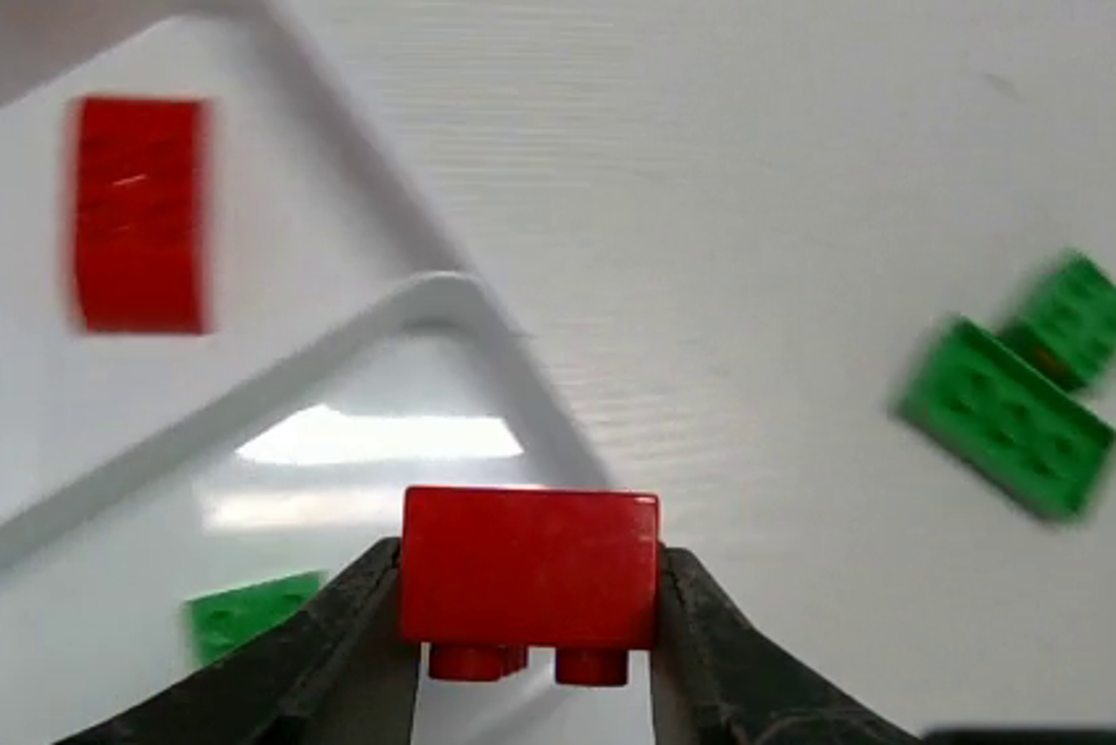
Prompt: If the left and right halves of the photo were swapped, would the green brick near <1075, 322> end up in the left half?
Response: yes

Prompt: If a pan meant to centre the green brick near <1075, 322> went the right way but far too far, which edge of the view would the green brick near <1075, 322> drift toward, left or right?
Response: left

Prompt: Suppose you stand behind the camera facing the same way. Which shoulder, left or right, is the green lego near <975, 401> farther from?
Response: left

